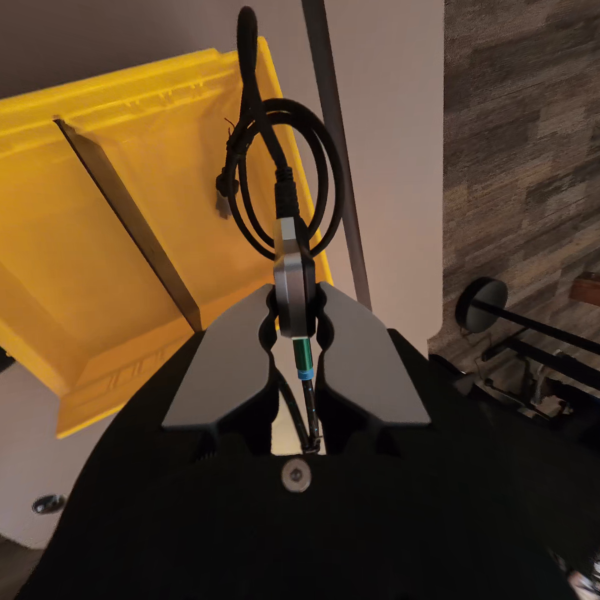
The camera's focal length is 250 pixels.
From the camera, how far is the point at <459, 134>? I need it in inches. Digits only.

46.7

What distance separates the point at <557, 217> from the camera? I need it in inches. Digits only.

66.5

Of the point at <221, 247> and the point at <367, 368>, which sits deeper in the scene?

point at <221, 247>

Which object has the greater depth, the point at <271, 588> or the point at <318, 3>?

point at <318, 3>

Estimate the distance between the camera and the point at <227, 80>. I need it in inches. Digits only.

7.7

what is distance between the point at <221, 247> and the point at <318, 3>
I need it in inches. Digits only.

10.4

